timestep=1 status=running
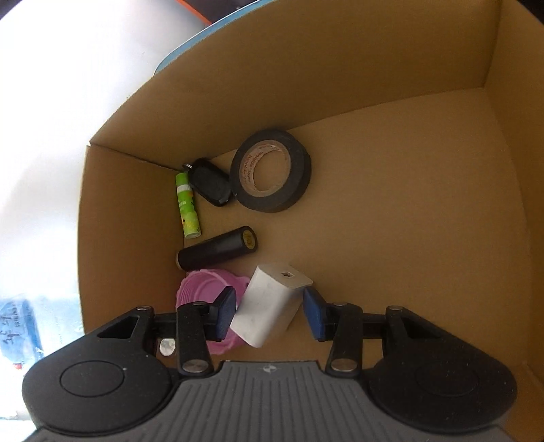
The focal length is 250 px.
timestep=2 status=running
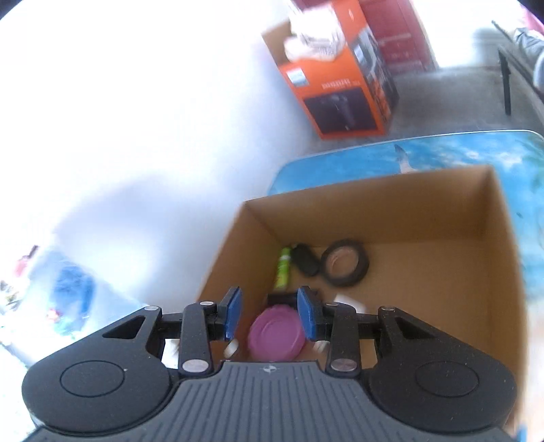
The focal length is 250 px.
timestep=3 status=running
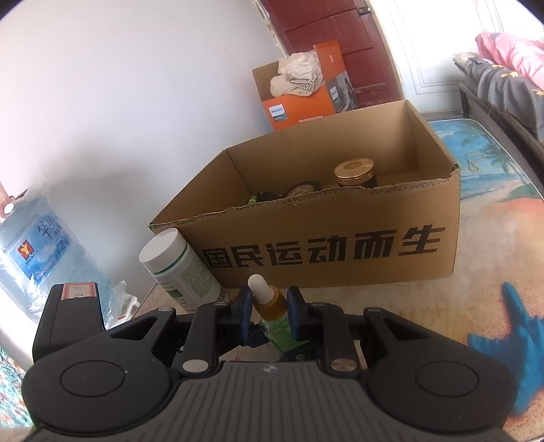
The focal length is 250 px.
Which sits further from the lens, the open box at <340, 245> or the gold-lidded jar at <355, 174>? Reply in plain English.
The farther one is the gold-lidded jar.
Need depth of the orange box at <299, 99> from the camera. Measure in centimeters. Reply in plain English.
Around 119.2 cm.
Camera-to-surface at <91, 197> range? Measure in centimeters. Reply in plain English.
That's 70.4 cm.
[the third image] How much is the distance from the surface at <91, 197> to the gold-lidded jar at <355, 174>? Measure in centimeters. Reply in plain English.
approx 82.0 cm
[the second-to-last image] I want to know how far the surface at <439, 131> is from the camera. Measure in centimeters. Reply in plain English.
96.6 cm.
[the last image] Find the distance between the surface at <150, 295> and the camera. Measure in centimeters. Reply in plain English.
It's 35.9 cm away.
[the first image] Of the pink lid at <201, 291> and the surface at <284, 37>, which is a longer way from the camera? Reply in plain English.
The pink lid at <201, 291>.
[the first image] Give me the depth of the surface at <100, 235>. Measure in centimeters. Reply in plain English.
Around 15.4 cm.
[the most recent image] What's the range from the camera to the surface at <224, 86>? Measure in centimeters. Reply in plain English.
120.0 cm from the camera.
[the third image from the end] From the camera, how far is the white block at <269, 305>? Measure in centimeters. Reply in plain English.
I'd say 12.1 cm.
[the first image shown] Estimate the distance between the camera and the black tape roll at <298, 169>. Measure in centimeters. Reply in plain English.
It's roughly 15.6 cm from the lens.
